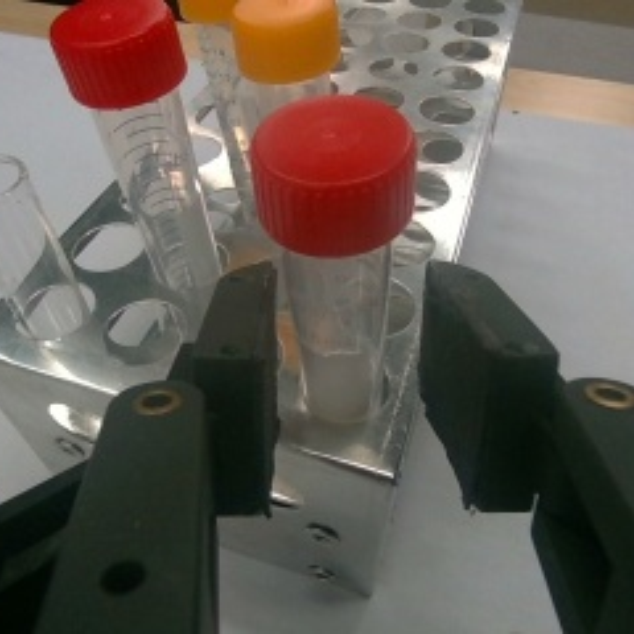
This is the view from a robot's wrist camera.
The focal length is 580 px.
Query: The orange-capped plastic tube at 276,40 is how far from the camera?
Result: 10.6 centimetres
